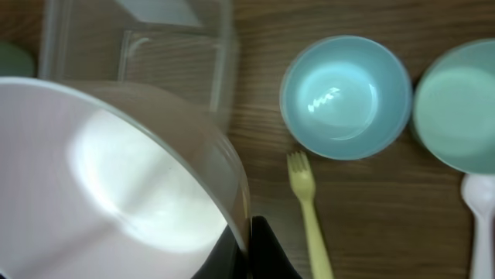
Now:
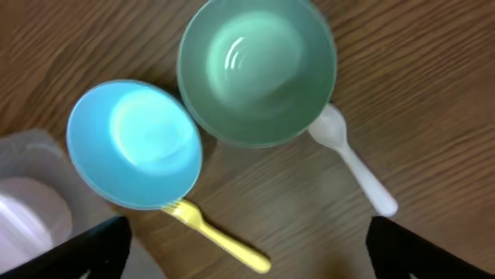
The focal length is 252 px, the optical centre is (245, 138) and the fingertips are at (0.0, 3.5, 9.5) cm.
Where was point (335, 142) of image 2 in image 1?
[479, 208]
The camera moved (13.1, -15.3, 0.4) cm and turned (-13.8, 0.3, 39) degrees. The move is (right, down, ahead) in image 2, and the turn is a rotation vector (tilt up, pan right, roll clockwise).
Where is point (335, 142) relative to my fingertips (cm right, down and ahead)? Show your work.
Match in image 1: (479, 208)
Lens distortion: small
With the camera's turn undone = (479, 208) rotated by (13.8, -0.3, -39) degrees = (457, -16)
Shift in y = -16 − 142 = -158 px
Pixels from centre = -16 − 138 = -154 px
Depth = (focal length × move down − pixels from centre × move ahead) / shift = (252 × (-15.3) − (-154) × 0.4) / (-158) = (-3855.6 − (-61.6)) / (-158) = -3794 / (-158) = 24.0 cm
Right of the camera = (x − centre x) × depth / focal length = (335 − 245) × 24.0 / 252 = 8.6 cm
Down from the camera = (y − centre y) × depth / focal length = (142 − 138) × 24.0 / 252 = 0.4 cm
Offset = (right, down, depth) − fingertips = (8.6, 0.4, 24.0) − (0.0, 3.5, 9.5) = (8.6, -3.1, 14.5) cm
Is that point where the fingertips would close? no
